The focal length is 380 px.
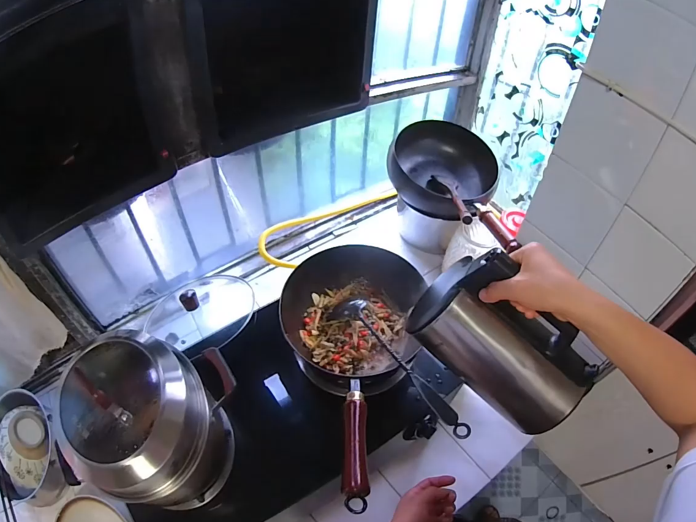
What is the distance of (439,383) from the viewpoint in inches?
24.98

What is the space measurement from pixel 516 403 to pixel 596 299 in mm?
205

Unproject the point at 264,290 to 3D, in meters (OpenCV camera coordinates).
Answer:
(-0.192, 0.066, 0.845)

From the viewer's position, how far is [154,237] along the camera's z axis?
5.460m

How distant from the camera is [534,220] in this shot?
24.05 inches

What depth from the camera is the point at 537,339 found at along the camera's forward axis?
0.410 metres

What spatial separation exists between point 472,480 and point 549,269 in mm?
452

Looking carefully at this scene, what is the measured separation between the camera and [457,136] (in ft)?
2.778

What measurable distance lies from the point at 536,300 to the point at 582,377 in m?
0.168

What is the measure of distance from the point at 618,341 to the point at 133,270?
2.872 feet

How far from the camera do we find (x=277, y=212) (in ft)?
3.044

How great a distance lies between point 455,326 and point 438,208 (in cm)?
43.7

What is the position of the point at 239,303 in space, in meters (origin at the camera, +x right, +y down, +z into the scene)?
(-0.249, 0.095, 0.832)

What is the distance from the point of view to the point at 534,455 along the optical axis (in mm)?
1140

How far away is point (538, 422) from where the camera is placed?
0.431 m

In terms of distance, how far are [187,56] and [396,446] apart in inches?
28.28

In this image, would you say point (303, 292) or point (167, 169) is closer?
point (167, 169)

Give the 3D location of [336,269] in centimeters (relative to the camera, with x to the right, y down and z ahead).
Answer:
(-2.2, 1.5, 69.7)

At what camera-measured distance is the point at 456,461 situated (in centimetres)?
58.8
